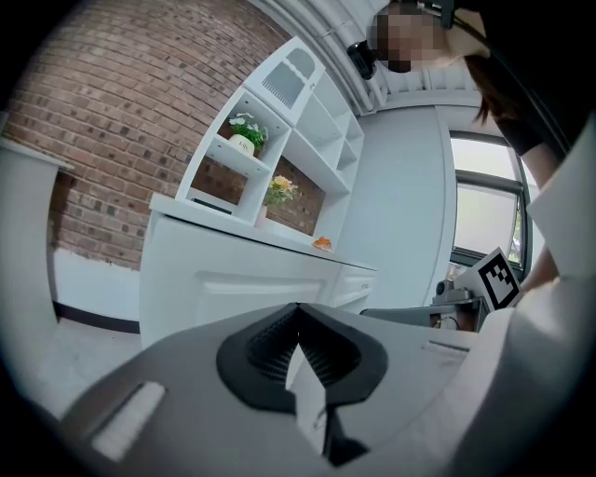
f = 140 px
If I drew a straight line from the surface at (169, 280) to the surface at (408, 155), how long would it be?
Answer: ~182.1 centimeters.
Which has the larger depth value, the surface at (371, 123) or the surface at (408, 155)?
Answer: The surface at (371, 123).
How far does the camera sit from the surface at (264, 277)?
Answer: ~20.3 centimeters.
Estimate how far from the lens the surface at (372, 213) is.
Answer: ~121.7 centimeters.
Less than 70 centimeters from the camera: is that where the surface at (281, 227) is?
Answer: No.
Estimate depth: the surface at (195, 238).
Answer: ~12.7 centimeters.
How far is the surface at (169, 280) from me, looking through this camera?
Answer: ~11.6 centimeters.
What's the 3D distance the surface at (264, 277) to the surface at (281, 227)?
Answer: ~77.6 centimeters.
